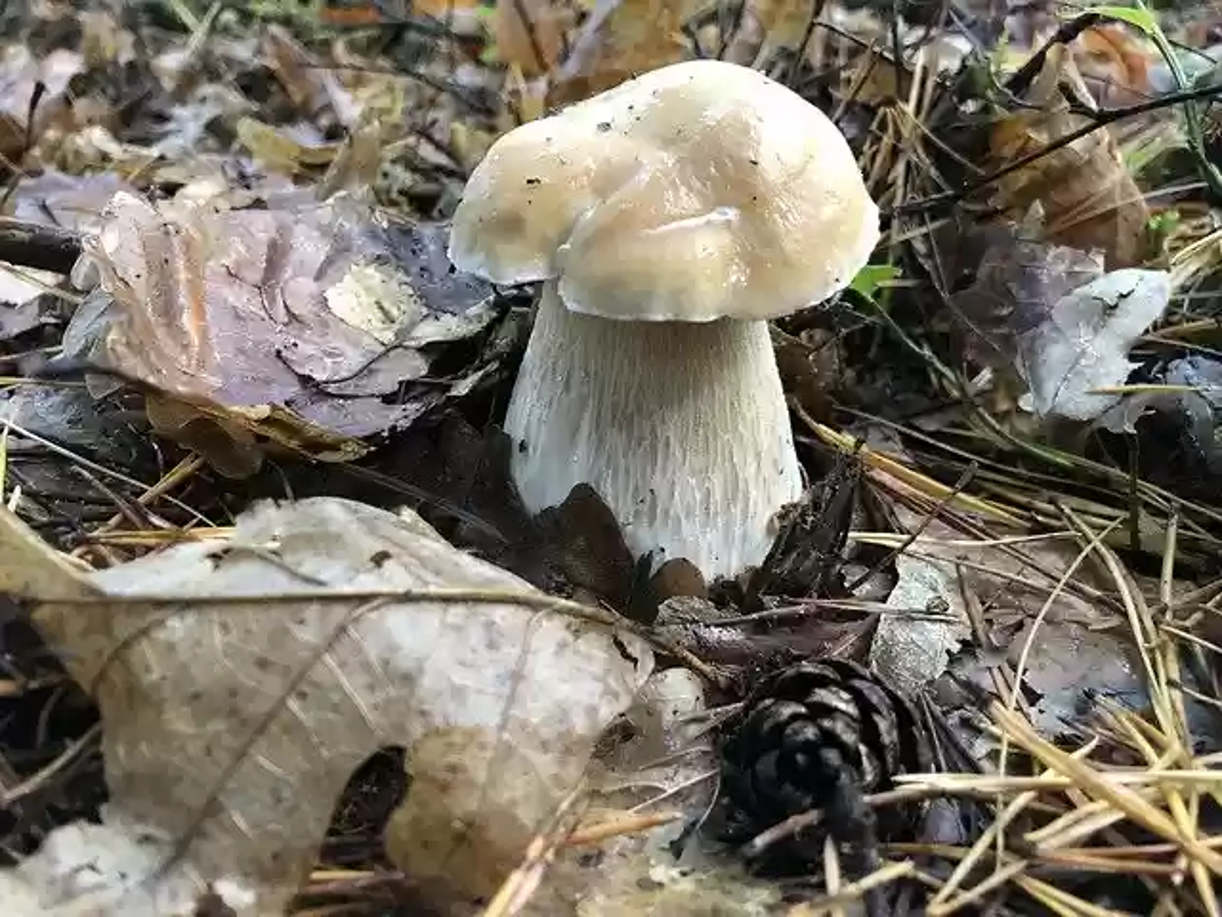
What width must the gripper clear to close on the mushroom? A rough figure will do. 7 centimeters
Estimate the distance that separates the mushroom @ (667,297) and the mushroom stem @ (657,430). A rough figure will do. 4 centimeters
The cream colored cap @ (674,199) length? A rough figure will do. 7 centimeters
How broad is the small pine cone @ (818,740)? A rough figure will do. 3 centimeters
